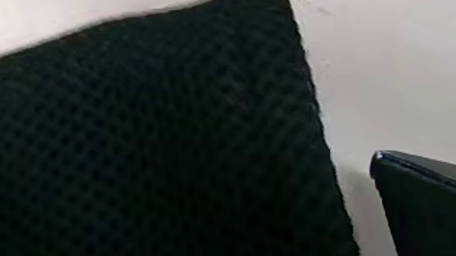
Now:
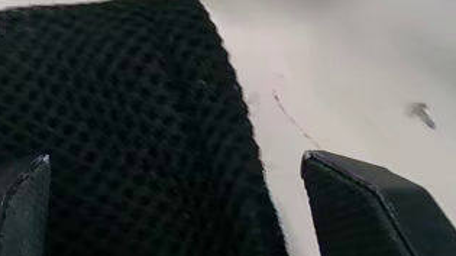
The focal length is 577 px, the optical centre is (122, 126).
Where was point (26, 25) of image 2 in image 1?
moved
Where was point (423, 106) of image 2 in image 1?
out of view
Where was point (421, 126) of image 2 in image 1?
out of view
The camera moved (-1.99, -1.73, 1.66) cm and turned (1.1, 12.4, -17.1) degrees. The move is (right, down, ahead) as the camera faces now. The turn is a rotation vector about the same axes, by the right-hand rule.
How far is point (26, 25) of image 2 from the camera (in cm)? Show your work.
Match in image 1: it moved, so can't triangulate
Depth by eye ≈ 12.0 cm
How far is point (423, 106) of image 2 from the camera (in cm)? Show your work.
Match in image 1: out of view, so can't triangulate
Depth by eye ≈ 14.7 cm
